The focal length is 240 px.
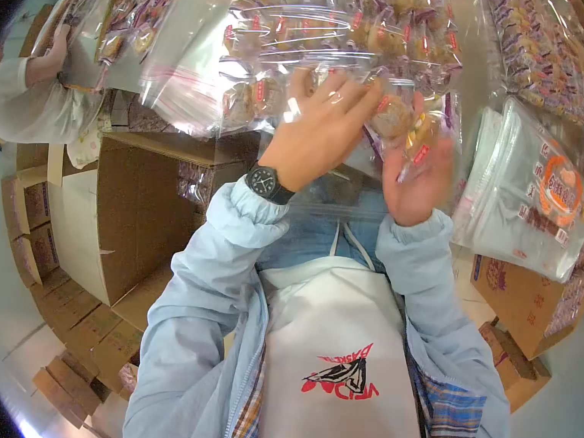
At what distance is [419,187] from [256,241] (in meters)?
0.188

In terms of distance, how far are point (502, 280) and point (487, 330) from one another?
63.1 centimetres

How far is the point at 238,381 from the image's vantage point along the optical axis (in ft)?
0.658

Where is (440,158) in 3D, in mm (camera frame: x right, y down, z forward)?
(132, -54, 174)

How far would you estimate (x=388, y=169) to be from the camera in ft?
0.885

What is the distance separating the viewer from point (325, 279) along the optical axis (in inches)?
14.26

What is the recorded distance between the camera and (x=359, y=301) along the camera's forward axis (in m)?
0.330

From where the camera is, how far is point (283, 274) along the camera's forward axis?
44.7cm

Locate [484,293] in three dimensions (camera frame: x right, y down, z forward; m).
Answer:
(0.906, 0.362, 0.798)

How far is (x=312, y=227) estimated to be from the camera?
449 mm

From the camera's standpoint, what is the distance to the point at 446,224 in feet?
0.804

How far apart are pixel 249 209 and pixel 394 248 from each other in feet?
0.581

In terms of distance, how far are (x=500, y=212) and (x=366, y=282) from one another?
259mm

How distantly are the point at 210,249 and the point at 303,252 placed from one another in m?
0.203

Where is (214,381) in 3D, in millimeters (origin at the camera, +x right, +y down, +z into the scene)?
(-87, 172, 197)

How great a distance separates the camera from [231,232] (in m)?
0.254

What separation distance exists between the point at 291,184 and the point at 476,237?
30.2 centimetres

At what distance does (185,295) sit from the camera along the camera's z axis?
0.257 meters
